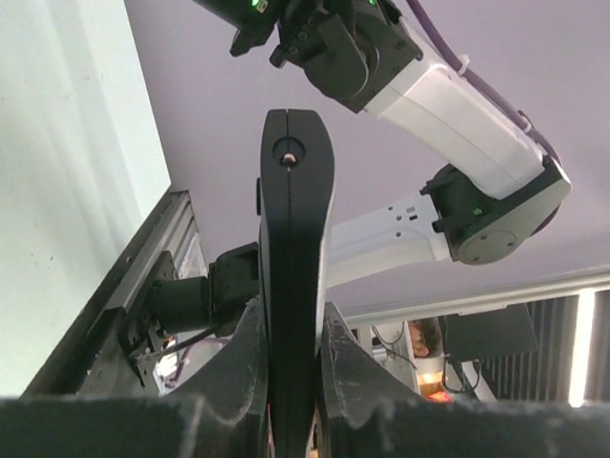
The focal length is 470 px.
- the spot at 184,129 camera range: 0.790 m.
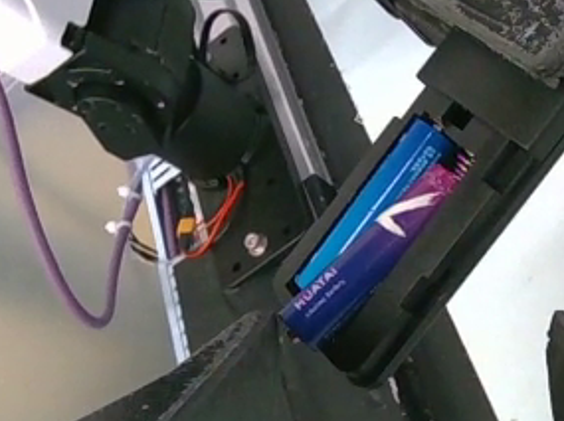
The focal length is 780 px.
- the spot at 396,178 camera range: 0.151 m.
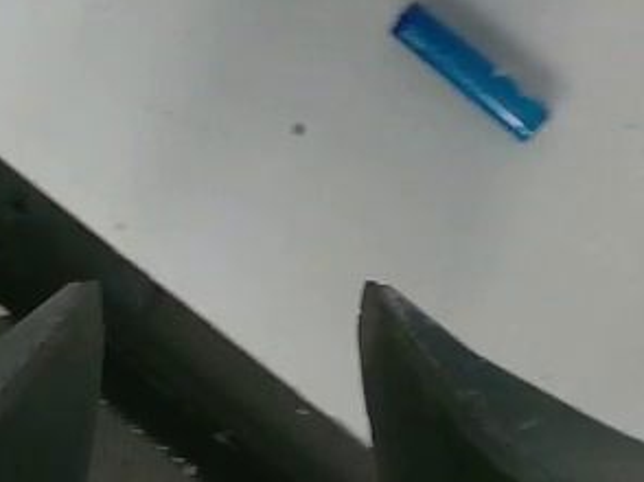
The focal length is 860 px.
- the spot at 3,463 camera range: 0.084 m.
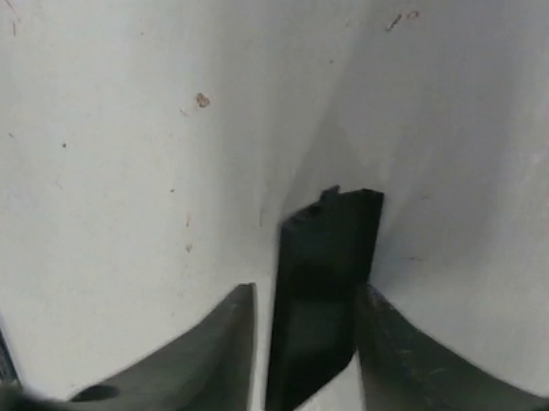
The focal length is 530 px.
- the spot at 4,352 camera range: 0.219 m.
